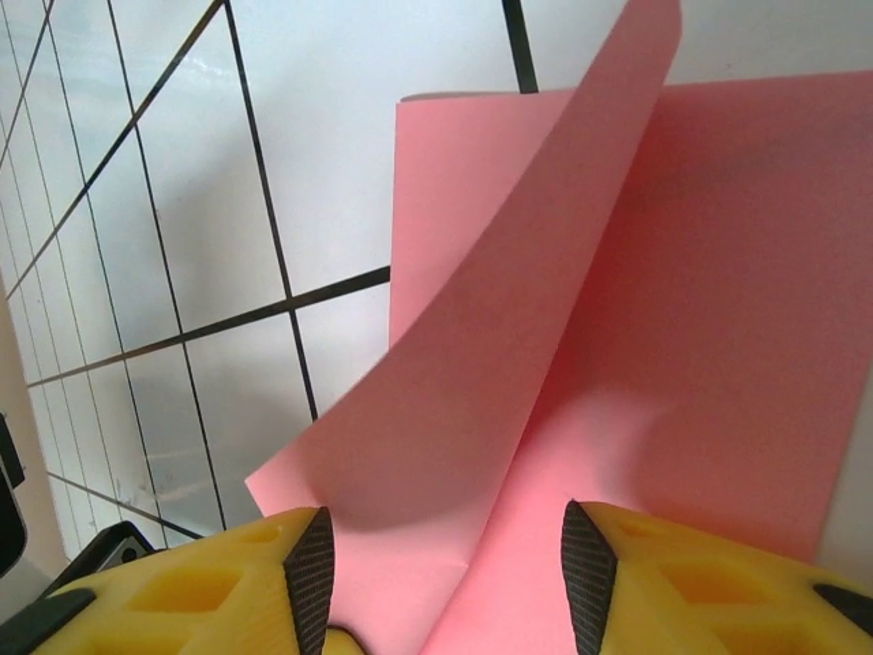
(1) Please say if the sheet @ (709, 341) is on the left or right of the tool.
Solution: right
(2) Am I supposed to move up or down in my camera frame to point at the sheet @ (709, 341)?
Solution: up
(3) How much distance separates the camera from the sheet @ (709, 341)? Roughly is fine.
Solution: 3 in
